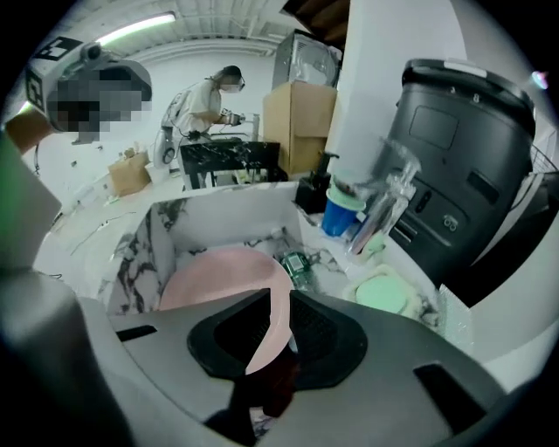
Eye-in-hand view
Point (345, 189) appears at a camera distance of nineteen centimetres.
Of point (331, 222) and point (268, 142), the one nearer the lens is point (331, 222).
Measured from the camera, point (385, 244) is nineteen centimetres away.
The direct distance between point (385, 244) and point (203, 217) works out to thirty-eight centimetres.
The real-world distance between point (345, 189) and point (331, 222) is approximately seven centimetres.
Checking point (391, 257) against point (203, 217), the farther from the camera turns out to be point (203, 217).
